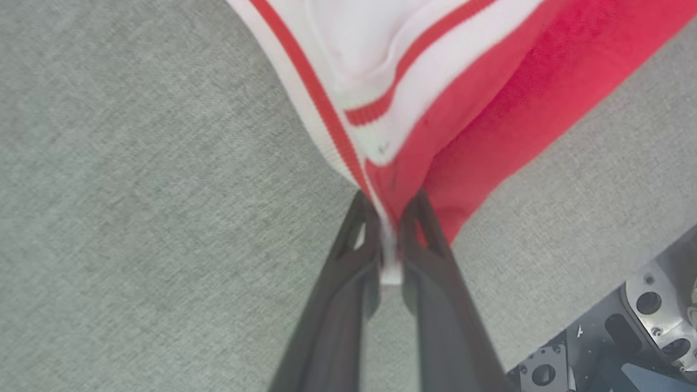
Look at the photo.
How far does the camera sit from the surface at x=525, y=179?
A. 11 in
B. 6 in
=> B
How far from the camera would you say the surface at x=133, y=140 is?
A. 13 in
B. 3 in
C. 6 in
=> C
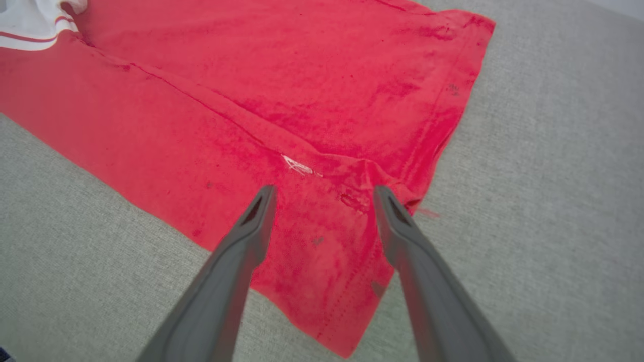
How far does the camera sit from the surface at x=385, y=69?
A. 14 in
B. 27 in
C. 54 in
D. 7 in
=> D
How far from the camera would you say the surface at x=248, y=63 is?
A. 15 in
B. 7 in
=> B
